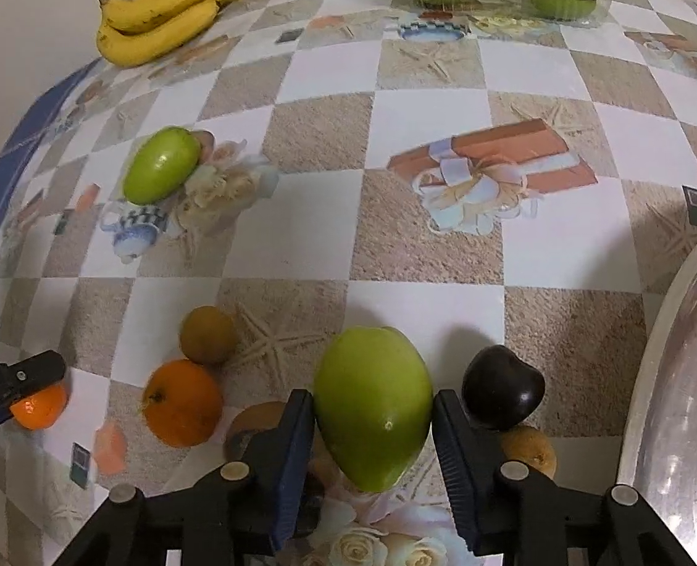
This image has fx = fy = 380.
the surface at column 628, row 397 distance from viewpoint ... 11.6 centimetres
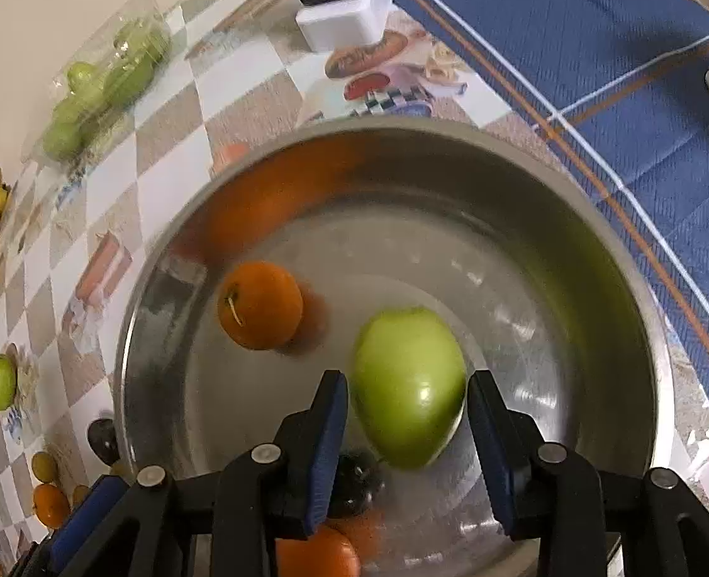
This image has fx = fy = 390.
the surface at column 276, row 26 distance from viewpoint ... 24.0 centimetres
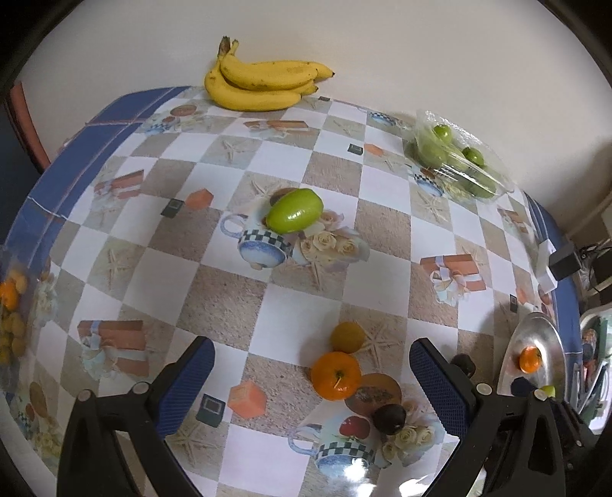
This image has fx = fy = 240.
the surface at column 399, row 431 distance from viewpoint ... 14.7 centimetres
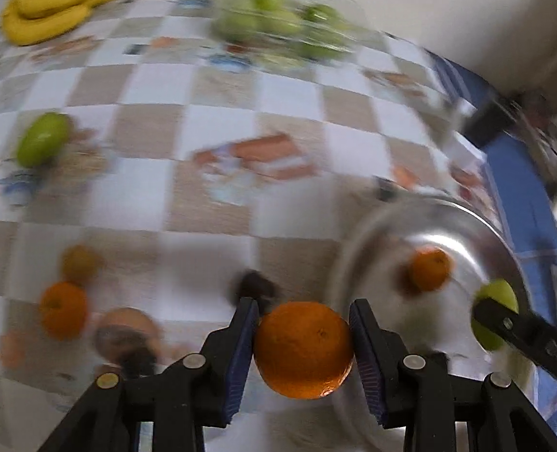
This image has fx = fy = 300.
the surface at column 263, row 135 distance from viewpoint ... 25.2 centimetres
